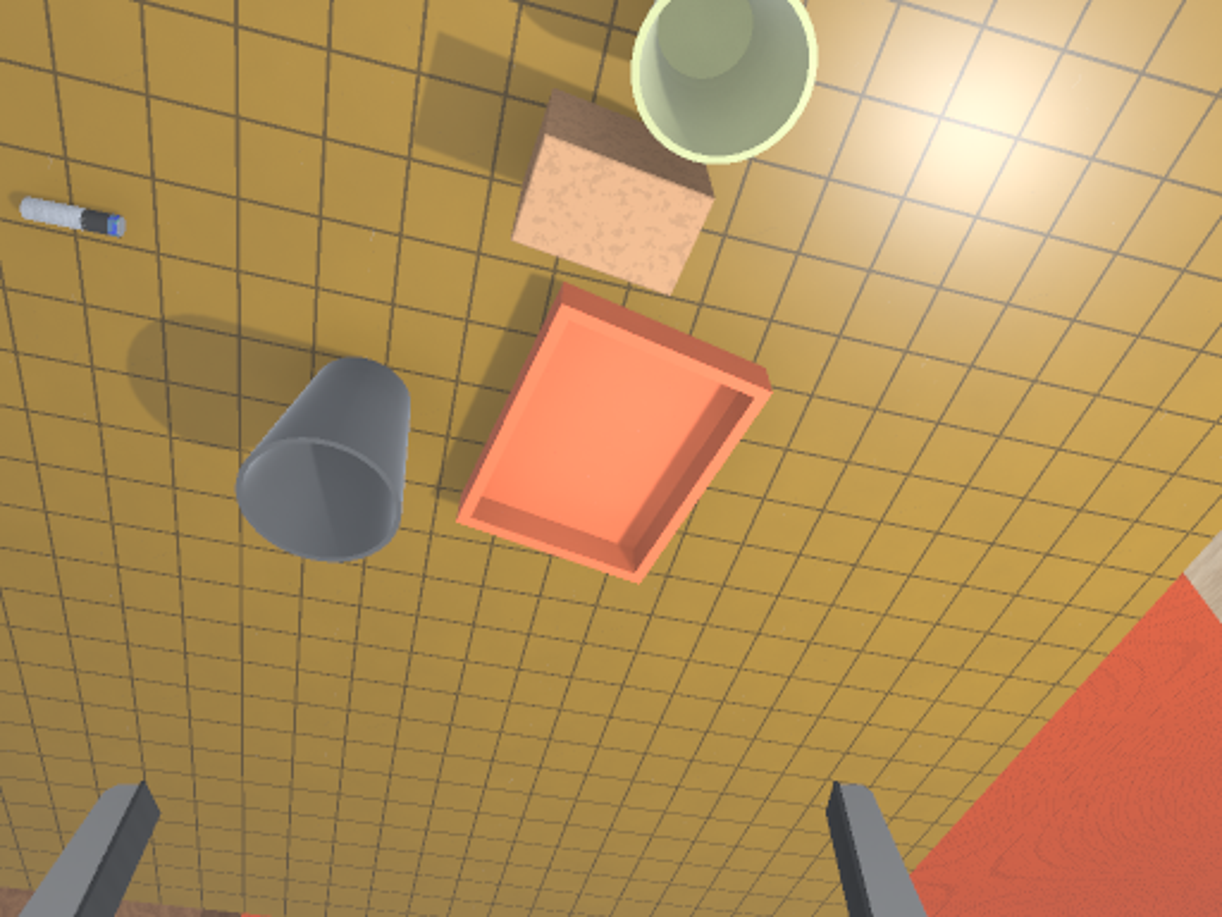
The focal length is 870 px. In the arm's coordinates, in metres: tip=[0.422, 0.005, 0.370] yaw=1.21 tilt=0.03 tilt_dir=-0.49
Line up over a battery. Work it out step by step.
Battery: pixel (72, 216)
Going straight down, the gripper lands at: (573, 92)
Gap right in the image ≈ -0.241 m
Gap up in the image ≈ -0.057 m
Image right, in the arm's axes = (cos(yaw), sin(yaw)) = (cos(1.21), sin(1.21)) = (0.353, 0.936)
Image up, in the arm's axes = (-sin(yaw), cos(yaw)) = (-0.936, 0.353)
Move = gap right * image right + gap up * image up = -0.241 * (0.353, 0.936) + (-0.057) * (-0.936, 0.353) = (-0.032, -0.246) m
New position = tip + move = (0.422, 0.005) + (-0.032, -0.246) = (0.390, -0.241) m
Length of the move = sqrt((-0.032)^2 + (-0.246)^2) = 0.248 m
Lined up already (within 0.02 m)? 0.248 >= 0.02, so no
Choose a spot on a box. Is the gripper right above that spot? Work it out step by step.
Box: pixel (612, 197)
Going straight down, the gripper lands at: (573, 92)
Gap right in the image ≈ 0.018 m
Gap up in the image ≈ -0.022 m
Image right, in the arm's axes = (cos(yaw), sin(yaw)) = (cos(1.21), sin(1.21)) = (0.353, 0.936)
Image up, in the arm's axes = (-sin(yaw), cos(yaw)) = (-0.936, 0.353)
Move = gap right * image right + gap up * image up = 0.018 * (0.353, 0.936) + (-0.022) * (-0.936, 0.353) = (0.027, 0.009) m
New position = tip + move = (0.422, 0.005) + (0.027, 0.009) = (0.449, 0.014) m
Length of the move = sqrt(0.027^2 + 0.009^2) = 0.028 m
Lined up (within 0.02 m)? 0.028 >= 0.02, so no
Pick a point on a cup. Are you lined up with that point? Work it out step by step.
Cup: pixel (724, 75)
Going straight down, the gripper lands at: (573, 92)
Gap right in the image ≈ 0.067 m
Gap up in the image ≈ 0.010 m
Image right, in the arm's axes = (cos(yaw), sin(yaw)) = (cos(1.21), sin(1.21)) = (0.353, 0.936)
Image up, in the arm's axes = (-sin(yaw), cos(yaw)) = (-0.936, 0.353)
Move = gap right * image right + gap up * image up = 0.067 * (0.353, 0.936) + 0.010 * (-0.936, 0.353) = (0.014, 0.066) m
New position = tip + move = (0.422, 0.005) + (0.014, 0.066) = (0.436, 0.071) m
Length of the move = sqrt(0.014^2 + 0.066^2) = 0.067 m
Lined up (within 0.02 m)? 0.067 >= 0.02, so no
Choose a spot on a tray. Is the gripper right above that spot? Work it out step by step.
Tray: pixel (609, 435)
Going straight down, the gripper lands at: (573, 92)
Gap right in the image ≈ 0.019 m
Gap up in the image ≈ -0.189 m
Image right, in the arm's axes = (cos(yaw), sin(yaw)) = (cos(1.21), sin(1.21)) = (0.353, 0.936)
Image up, in the arm's axes = (-sin(yaw), cos(yaw)) = (-0.936, 0.353)
Move = gap right * image right + gap up * image up = 0.019 * (0.353, 0.936) + (-0.189) * (-0.936, 0.353) = (0.184, -0.049) m
New position = tip + move = (0.422, 0.005) + (0.184, -0.049) = (0.606, -0.044) m
Length of the move = sqrt(0.184^2 + (-0.049)^2) = 0.190 m
Lined up (within 0.02 m)? 0.190 >= 0.02, so no
